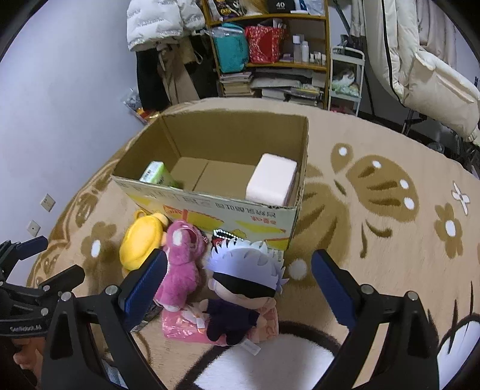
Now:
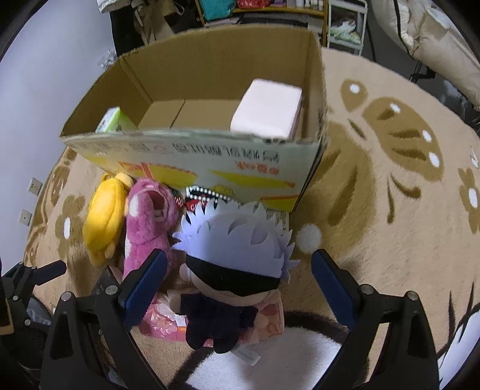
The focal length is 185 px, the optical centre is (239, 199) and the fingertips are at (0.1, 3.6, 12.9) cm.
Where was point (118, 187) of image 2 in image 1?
[158, 223]
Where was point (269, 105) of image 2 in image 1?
[273, 176]
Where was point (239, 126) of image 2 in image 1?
[252, 190]
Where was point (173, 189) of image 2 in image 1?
[201, 230]
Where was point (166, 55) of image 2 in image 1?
[198, 124]
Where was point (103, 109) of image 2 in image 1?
[147, 160]
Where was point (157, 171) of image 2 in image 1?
[194, 216]
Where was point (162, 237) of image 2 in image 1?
[193, 262]
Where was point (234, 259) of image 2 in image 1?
[246, 274]
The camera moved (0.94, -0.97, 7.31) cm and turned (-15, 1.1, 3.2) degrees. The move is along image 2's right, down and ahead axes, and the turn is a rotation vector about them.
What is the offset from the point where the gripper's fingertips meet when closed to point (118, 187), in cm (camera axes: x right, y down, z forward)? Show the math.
In image 1: (158, 223)
Lens distortion: too large to triangulate
Depth by eye: about 16.2 cm
Right of the camera: about -12.5 cm
Down from the camera: about -1.2 cm
From the fingertips = (right, down, depth) - fingertips = (-12.5, -1.2, 16.2) - (0.1, 3.6, 12.9) = (-12.6, -4.8, 3.3) cm
If I closed now, would that point be between the fingertips? no
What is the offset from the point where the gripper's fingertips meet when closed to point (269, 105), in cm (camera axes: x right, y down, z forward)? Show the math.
In image 1: (273, 176)
Lens distortion: too large to triangulate
Depth by eye: about 14.3 cm
Right of the camera: about 2.6 cm
Down from the camera: about -8.1 cm
From the fingertips = (right, down, depth) - fingertips = (2.6, -8.1, 14.3) - (0.1, 3.6, 12.9) = (2.5, -11.7, 1.4) cm
If I closed now, would that point be between the fingertips? no
